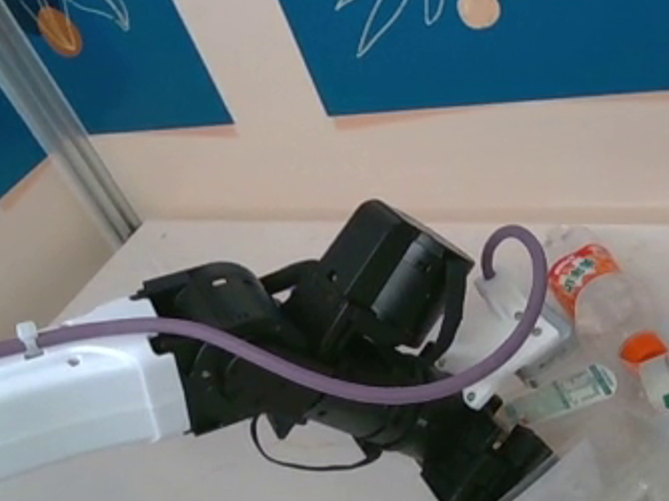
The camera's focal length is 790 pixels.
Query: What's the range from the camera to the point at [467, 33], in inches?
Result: Estimated at 26.0 inches.
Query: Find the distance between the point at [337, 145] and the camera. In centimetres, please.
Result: It's about 81.6 centimetres away.
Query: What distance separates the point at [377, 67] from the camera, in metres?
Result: Close to 0.727 metres.
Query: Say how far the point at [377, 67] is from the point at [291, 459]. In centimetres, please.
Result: It's about 35.7 centimetres.
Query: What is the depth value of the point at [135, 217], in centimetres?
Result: 108.2 centimetres from the camera.
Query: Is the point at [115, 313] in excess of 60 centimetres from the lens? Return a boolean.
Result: False
